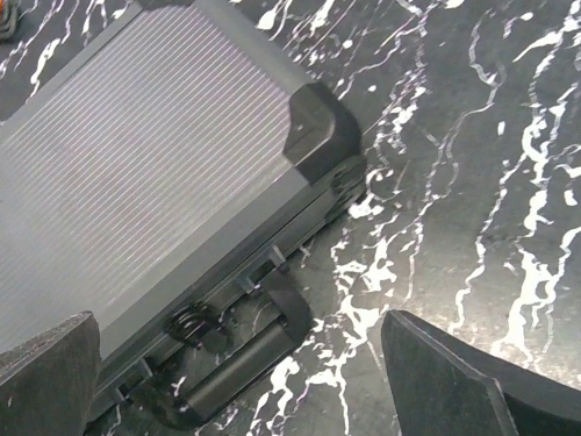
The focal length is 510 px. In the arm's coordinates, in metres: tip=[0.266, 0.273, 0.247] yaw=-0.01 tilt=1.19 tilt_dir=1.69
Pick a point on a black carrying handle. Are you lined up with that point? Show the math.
Black carrying handle: pixel (236, 362)
Spot straight below the gripper: (341, 373)
Error right in the image ≈ -0.072 m
Error up in the image ≈ 0.008 m
Image right, in the arm's axes = (cos(yaw), sin(yaw)) = (cos(-0.01), sin(-0.01)) = (1.000, -0.010)
Image up, in the arm's axes = (-sin(yaw), cos(yaw)) = (0.010, 1.000)
Move = error right × image right + error up × image up = -0.072 × (1.000, -0.010) + 0.008 × (0.010, 1.000) = (-0.072, 0.009) m
Goal = tip + move = (0.266, 0.273) + (-0.072, 0.009) = (0.194, 0.282) m
Length of the move = √((-0.072)² + 0.009²) = 0.073 m
Lined up (within 0.02 m)? 0.073 ≥ 0.02, so no
